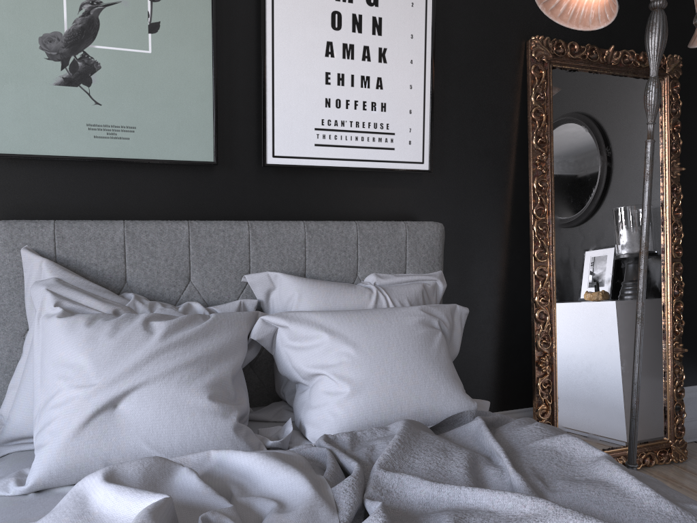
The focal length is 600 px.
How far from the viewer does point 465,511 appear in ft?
4.19

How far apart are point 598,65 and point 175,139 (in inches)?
83.5

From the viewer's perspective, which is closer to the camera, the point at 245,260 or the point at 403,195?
the point at 245,260

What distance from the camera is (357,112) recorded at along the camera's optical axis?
2606mm

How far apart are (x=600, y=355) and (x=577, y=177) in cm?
92

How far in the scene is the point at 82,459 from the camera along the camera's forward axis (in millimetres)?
1611

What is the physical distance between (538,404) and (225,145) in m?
1.91

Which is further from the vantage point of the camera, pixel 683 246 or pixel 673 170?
pixel 683 246

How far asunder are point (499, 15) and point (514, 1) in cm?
11

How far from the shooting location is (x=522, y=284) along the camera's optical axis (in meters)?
3.07

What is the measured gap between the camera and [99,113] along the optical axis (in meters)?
2.23

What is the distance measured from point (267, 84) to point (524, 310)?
1.68 meters

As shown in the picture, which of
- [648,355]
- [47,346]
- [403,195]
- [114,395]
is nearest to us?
[114,395]

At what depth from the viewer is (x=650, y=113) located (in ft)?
7.87

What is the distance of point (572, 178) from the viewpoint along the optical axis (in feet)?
9.91

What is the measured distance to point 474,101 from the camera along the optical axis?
2867 mm

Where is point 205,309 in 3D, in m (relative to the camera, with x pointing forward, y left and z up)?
(2.20, 0.52, -0.13)

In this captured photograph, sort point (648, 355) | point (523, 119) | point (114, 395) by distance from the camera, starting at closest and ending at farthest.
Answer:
point (114, 395)
point (523, 119)
point (648, 355)

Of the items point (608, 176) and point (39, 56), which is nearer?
point (39, 56)

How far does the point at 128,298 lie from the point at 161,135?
0.65m

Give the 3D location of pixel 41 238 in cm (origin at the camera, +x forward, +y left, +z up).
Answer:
(211, 107, 12)

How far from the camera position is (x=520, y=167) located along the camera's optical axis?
3.00 meters

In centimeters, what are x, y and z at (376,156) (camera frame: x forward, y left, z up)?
(266, -12, 52)
